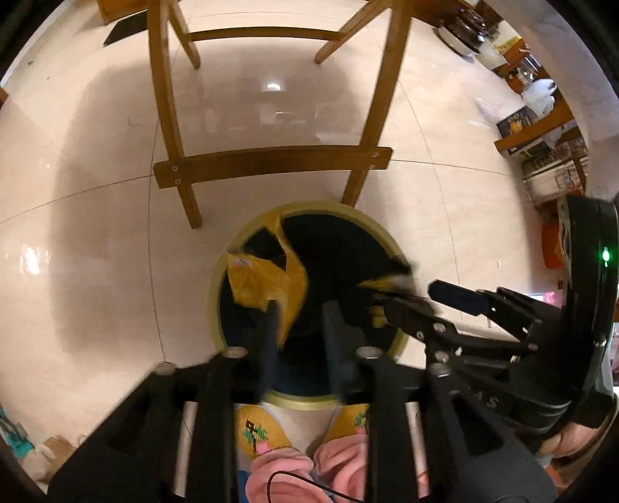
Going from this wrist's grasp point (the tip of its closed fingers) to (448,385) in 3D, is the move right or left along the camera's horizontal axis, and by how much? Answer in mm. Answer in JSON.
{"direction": "right", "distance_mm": 48}

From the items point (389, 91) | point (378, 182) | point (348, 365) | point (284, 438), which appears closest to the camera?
point (348, 365)

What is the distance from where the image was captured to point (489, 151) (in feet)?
2.469

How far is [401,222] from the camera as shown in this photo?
0.571 metres

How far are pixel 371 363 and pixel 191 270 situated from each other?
0.478 m

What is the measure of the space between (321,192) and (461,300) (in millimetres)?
438

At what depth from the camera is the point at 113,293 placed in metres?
0.421

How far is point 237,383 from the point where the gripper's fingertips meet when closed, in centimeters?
7.0

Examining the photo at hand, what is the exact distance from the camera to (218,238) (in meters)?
0.492

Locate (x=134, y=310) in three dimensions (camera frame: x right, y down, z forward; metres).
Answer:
(-0.384, 0.145, 0.428)

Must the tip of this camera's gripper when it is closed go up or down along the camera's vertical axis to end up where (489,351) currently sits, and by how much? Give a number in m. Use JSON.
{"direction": "down", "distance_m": 0.023}

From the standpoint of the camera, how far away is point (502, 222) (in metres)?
0.683

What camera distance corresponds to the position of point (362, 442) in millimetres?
364

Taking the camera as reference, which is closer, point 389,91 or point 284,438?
point 389,91

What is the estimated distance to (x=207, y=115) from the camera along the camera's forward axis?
0.531m

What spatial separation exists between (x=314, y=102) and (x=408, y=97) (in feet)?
1.232

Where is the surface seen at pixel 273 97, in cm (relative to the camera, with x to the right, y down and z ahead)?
(-8.5, -42.2, 57.6)

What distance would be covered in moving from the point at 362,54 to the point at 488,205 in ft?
2.460

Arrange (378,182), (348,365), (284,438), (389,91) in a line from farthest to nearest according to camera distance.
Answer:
(378,182) > (284,438) > (389,91) > (348,365)

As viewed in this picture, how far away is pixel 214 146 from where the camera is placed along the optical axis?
1.714 ft

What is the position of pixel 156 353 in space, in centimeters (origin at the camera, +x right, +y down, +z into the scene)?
(-33.1, 24.0, 42.3)

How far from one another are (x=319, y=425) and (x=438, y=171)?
2.558 feet

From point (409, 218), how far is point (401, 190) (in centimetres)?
7.9

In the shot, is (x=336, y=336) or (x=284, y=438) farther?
(x=284, y=438)

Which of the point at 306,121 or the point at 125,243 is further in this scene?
the point at 306,121

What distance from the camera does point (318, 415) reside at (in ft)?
1.466

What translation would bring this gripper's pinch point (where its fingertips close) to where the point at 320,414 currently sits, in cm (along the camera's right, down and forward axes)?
(3.8, 35.1, 31.8)
